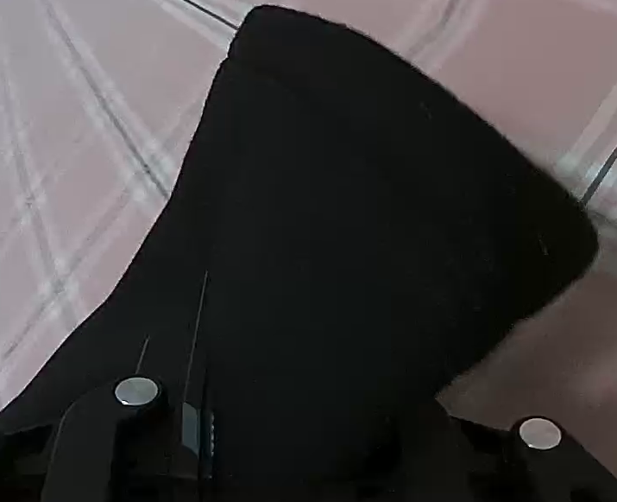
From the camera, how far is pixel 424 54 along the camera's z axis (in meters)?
0.187

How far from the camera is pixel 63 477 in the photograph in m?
0.064

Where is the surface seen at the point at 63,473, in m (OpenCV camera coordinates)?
(-0.033, 0.033, 0.064)

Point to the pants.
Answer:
[364, 197]

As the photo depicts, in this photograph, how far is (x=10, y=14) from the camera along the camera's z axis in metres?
0.588

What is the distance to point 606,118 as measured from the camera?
14.1cm

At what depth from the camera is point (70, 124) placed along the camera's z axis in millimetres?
333

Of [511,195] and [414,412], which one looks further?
[511,195]

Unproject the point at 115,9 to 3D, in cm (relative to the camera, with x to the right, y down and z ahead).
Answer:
(-15.0, -18.5, 36.5)

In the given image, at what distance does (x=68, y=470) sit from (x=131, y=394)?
2.1cm

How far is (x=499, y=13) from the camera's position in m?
0.174

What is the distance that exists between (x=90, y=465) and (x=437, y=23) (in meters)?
0.187

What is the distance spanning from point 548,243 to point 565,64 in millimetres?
65

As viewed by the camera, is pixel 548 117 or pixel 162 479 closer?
pixel 162 479

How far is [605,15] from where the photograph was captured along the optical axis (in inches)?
5.85

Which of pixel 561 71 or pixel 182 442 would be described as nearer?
pixel 182 442

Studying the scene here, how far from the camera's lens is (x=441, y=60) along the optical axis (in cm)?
18.2

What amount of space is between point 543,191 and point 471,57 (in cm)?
6.7
